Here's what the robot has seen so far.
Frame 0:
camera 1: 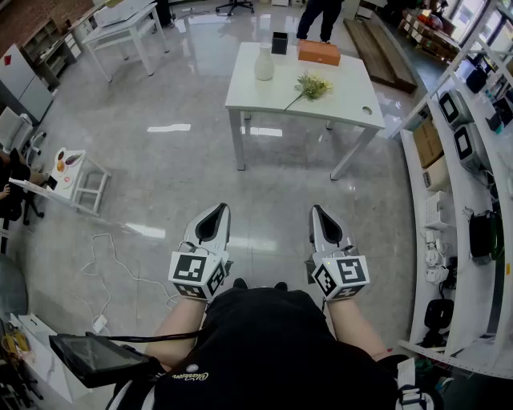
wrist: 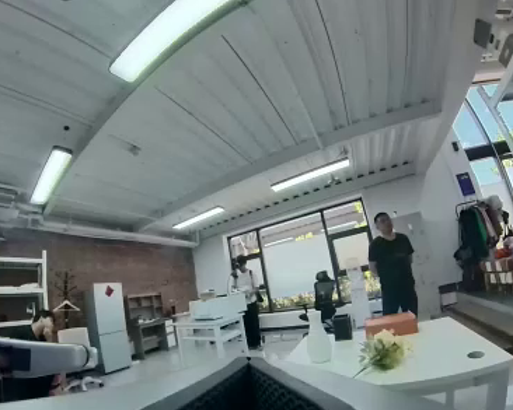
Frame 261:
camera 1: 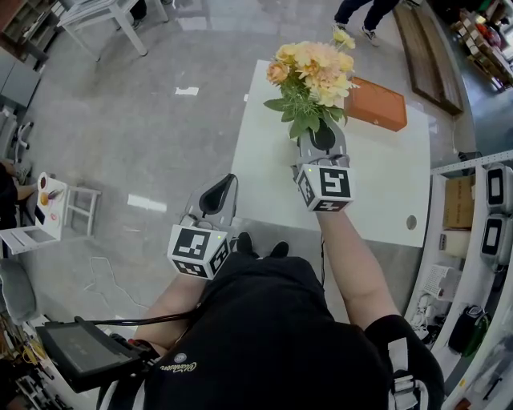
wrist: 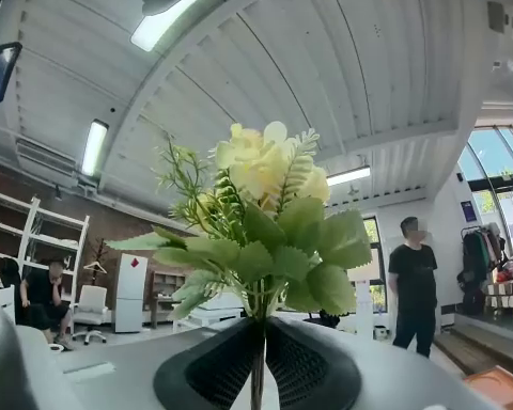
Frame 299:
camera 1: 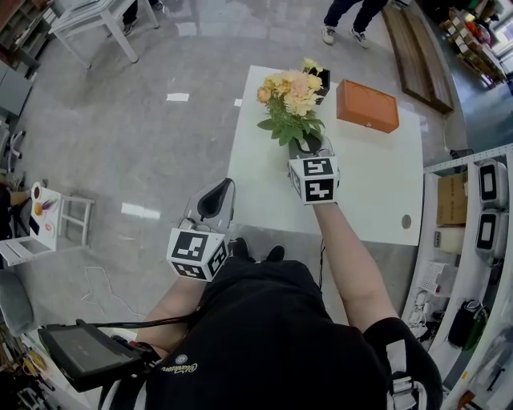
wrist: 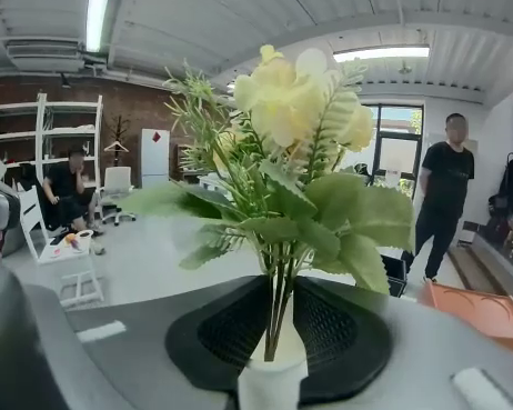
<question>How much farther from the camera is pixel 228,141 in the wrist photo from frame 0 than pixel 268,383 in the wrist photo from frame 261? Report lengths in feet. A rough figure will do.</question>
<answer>5 feet</answer>
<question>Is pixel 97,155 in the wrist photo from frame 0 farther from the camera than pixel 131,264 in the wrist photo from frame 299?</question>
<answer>yep</answer>
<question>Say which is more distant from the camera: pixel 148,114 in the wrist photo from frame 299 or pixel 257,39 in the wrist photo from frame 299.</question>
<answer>pixel 148,114 in the wrist photo from frame 299</answer>
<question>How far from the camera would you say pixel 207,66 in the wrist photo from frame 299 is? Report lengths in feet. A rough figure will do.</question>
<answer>9 feet</answer>
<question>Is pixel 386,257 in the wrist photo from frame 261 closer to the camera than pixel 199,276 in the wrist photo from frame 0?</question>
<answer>yep</answer>
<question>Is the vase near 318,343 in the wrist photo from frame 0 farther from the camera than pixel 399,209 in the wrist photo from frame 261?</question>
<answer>nope</answer>
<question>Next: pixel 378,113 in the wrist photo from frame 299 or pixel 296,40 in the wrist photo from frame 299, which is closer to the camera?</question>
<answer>pixel 296,40 in the wrist photo from frame 299</answer>
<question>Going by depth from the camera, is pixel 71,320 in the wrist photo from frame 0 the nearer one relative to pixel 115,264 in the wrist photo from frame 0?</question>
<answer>yep</answer>
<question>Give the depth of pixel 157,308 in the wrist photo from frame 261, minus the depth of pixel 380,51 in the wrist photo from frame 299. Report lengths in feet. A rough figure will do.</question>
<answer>5 feet</answer>
